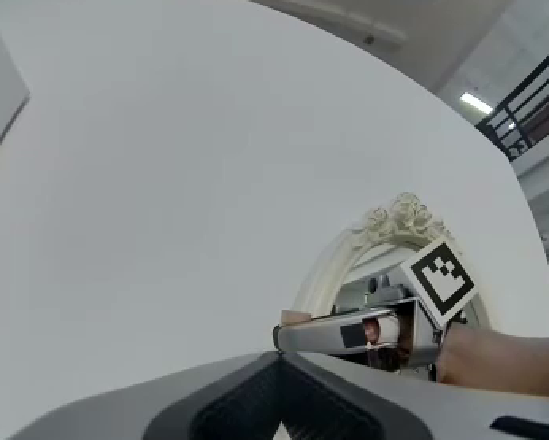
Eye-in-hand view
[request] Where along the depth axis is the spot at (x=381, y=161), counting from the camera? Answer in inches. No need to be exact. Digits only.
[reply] 23
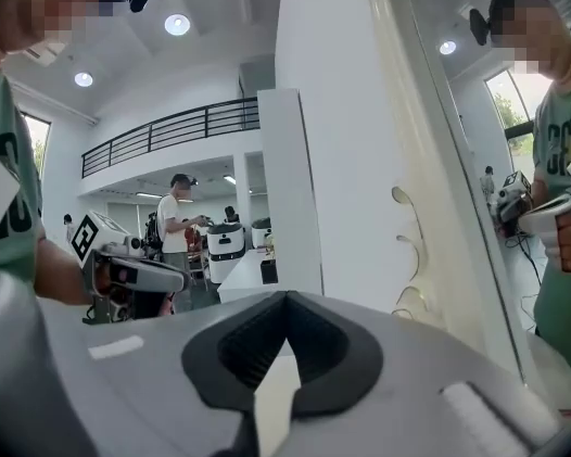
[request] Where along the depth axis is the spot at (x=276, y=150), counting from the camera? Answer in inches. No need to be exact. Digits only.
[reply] 32
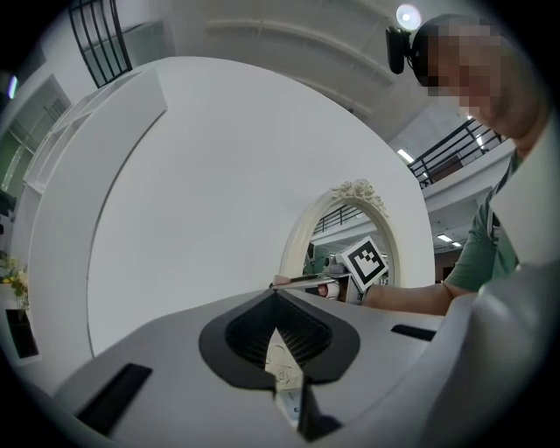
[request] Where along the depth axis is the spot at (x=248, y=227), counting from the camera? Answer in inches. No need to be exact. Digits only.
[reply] 14
